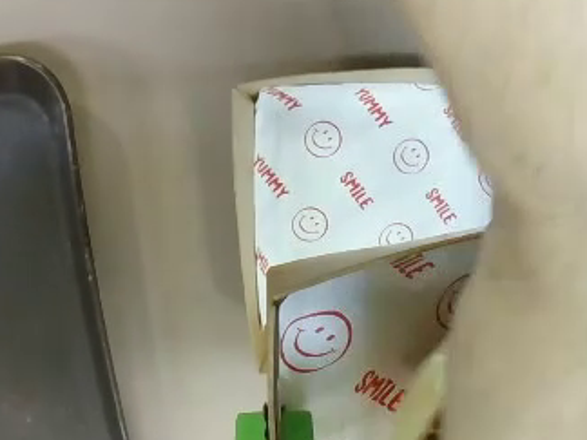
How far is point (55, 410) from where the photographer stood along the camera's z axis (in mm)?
349

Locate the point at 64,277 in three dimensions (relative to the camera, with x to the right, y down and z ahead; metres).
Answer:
(-0.119, 0.030, 0.325)

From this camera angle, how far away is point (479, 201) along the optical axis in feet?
1.07

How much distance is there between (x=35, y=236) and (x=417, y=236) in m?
0.20

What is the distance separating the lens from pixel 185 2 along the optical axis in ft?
0.96

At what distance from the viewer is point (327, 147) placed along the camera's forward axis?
1.030 ft

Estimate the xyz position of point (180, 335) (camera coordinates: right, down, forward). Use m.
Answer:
(-0.060, 0.062, 0.342)

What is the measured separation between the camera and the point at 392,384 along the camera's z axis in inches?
5.91

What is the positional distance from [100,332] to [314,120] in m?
0.16

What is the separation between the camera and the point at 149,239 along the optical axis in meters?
0.33

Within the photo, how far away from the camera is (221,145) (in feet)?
1.03

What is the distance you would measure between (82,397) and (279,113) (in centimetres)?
19.2

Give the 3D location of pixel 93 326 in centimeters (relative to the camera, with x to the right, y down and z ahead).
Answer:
(-10.6, 5.6, 33.4)

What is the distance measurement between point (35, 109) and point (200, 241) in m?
0.10

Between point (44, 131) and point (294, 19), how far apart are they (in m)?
0.13

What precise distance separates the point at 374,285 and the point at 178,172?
7.68 inches

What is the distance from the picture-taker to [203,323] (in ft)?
1.12

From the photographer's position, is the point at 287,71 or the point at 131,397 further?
the point at 131,397

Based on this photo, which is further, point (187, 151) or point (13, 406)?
point (13, 406)

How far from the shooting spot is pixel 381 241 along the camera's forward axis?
329mm
